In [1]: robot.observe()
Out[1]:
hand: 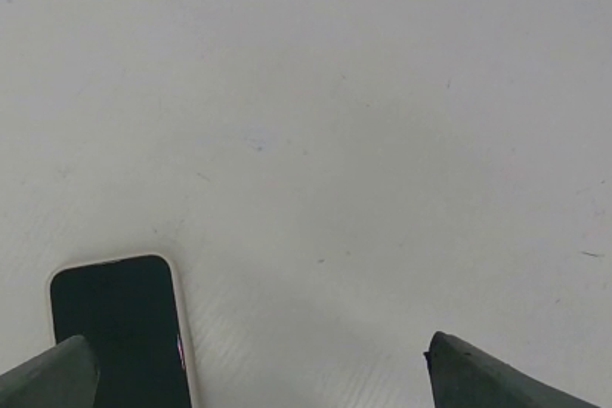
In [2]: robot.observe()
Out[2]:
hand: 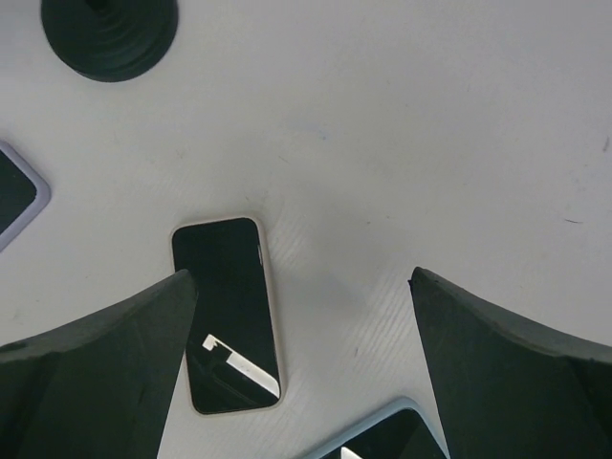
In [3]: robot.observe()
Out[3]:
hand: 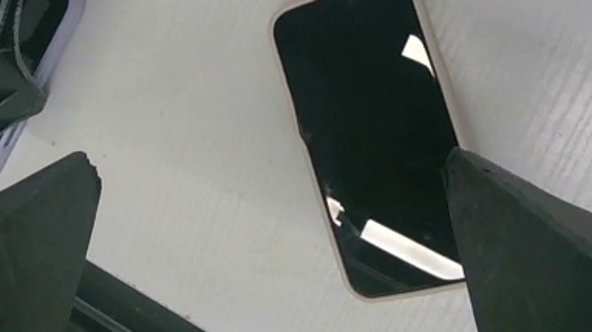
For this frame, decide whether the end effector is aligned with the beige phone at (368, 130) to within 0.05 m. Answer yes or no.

no

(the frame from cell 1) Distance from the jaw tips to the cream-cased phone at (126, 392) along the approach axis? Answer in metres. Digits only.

0.072

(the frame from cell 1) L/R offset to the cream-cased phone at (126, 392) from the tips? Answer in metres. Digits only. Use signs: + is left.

+0.076

